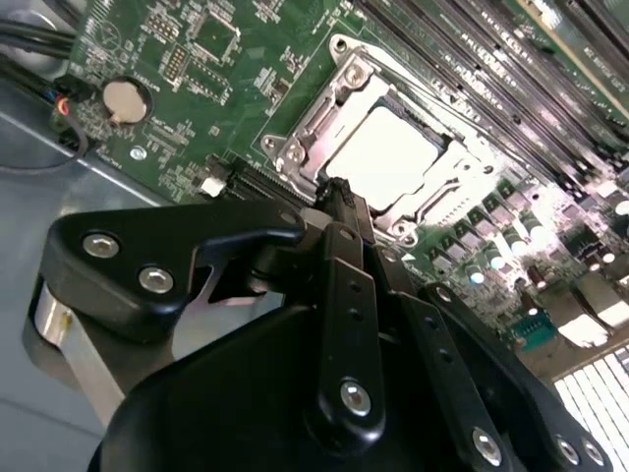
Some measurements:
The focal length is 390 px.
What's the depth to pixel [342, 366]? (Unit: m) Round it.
0.07 m.
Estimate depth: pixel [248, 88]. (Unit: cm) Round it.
18 cm.
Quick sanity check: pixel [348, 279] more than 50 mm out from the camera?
Yes.
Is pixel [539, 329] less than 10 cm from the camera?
No.
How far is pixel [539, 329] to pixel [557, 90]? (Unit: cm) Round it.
15 cm.
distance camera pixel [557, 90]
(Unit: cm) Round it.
17 cm.
